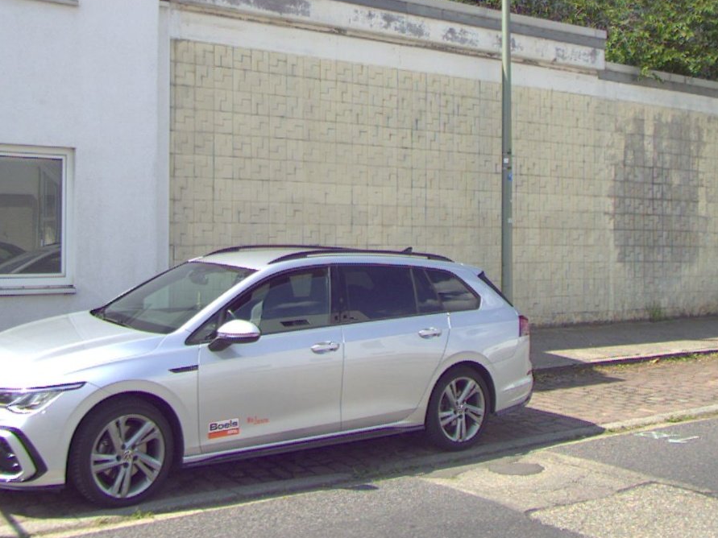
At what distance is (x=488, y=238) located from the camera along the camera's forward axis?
465 inches

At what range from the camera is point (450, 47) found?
11.2m

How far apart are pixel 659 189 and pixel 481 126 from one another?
13.9 feet

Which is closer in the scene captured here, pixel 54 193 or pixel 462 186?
pixel 54 193

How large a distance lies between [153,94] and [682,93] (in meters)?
9.95

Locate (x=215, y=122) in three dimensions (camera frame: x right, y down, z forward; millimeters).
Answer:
(-1671, -1641, 9037)

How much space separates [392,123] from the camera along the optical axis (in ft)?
35.1

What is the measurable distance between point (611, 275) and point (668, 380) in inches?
178

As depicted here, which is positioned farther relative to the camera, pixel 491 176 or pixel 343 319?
pixel 491 176

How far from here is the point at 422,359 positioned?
19.3 feet

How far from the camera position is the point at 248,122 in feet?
30.6

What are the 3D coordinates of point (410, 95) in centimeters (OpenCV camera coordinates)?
(68, -227, 1086)

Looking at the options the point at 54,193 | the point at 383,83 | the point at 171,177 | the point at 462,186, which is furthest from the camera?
the point at 462,186

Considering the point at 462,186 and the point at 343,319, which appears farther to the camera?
the point at 462,186

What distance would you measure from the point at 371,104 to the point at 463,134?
1.65m

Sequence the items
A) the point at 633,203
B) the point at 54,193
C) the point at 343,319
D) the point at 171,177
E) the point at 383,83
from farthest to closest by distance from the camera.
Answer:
the point at 633,203 → the point at 383,83 → the point at 171,177 → the point at 54,193 → the point at 343,319

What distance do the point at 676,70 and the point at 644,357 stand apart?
624 cm

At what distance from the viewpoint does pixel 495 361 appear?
6655 millimetres

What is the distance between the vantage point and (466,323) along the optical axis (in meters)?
6.32

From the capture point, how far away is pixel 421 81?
432 inches

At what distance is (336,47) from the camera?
1007cm

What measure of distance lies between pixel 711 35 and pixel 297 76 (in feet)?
30.8

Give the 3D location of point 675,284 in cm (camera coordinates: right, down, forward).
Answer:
(538, 23, 1460)
